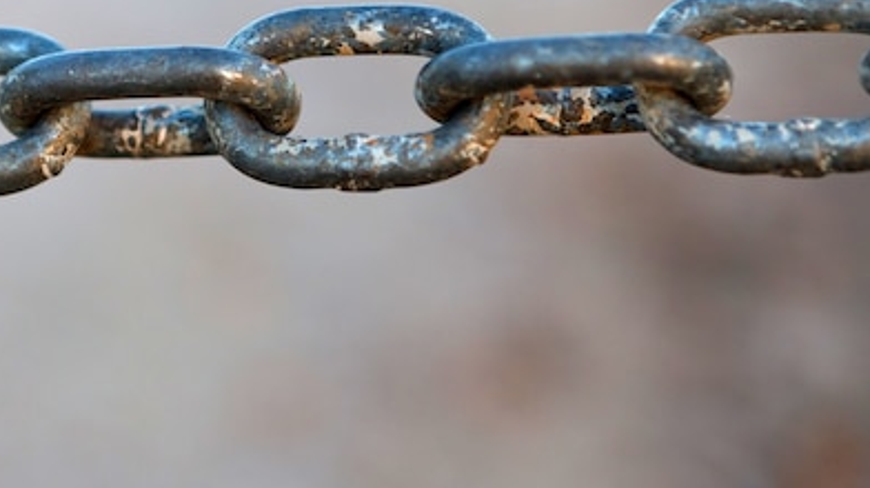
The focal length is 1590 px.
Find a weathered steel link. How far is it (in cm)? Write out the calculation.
Location: (571, 69)
Edges: (418, 83), (729, 74)
Size in pixels = √((729 - 418)² + (83 - 74)²) = 311 px
True size ≈ 4.8 cm
Depth = focal length · true size / size in pixels = 1590 · 4.8 / 311 = 24.5 cm
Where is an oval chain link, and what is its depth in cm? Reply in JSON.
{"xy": [804, 131], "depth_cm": 24.9}
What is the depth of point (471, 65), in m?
0.248
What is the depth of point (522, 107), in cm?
26.4
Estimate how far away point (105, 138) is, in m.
0.279
